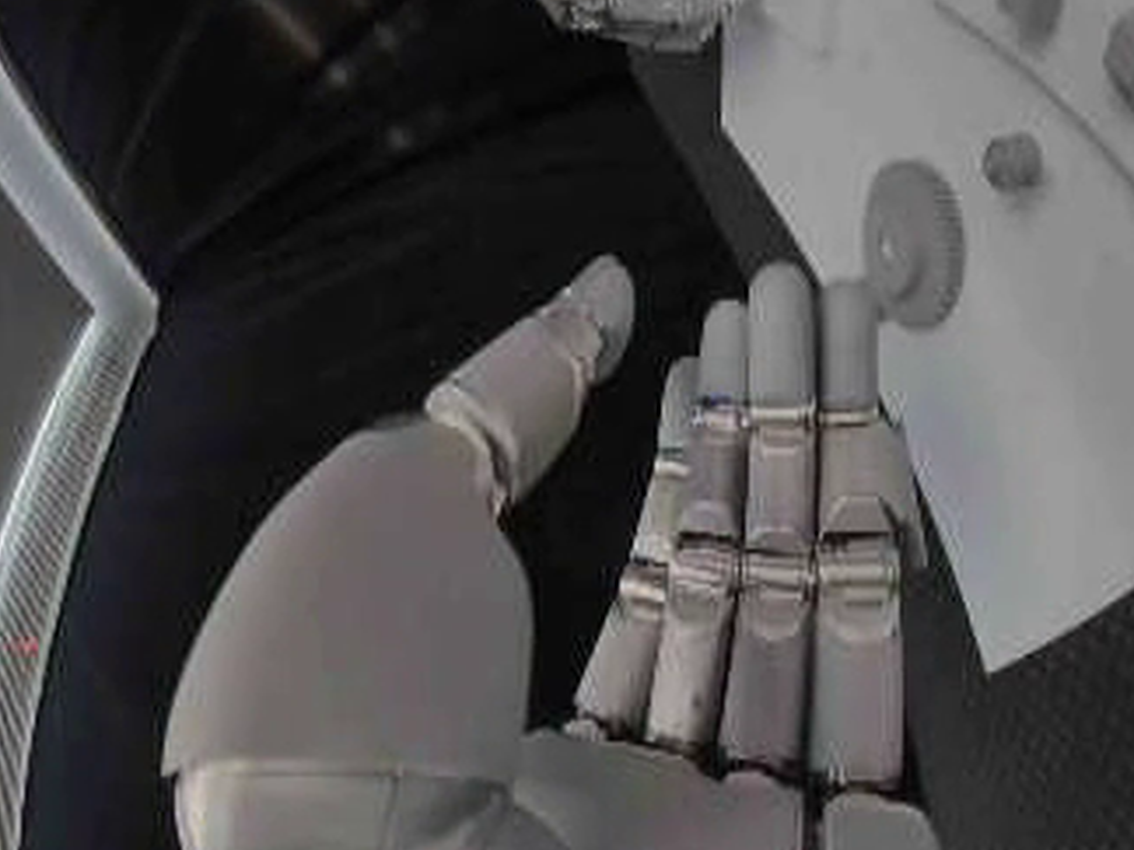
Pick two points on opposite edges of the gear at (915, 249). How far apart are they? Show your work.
True size ≈ 6.2 cm
Opposite edges: (915, 159), (915, 330)
Apparent size = 330 - 159 = 171 px
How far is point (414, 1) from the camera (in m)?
0.987
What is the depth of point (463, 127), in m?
1.252
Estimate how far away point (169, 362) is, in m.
1.251
